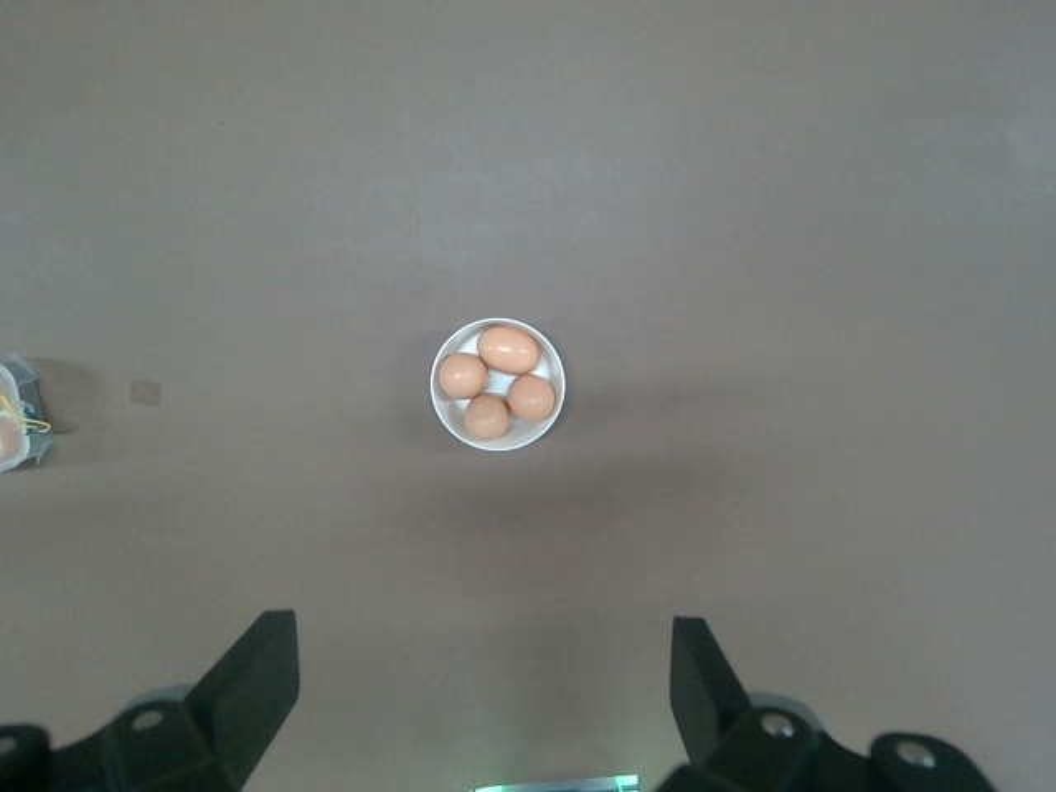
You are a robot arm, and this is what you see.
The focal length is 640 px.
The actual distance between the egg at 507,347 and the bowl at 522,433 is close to 80 mm.
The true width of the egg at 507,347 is 54 mm.
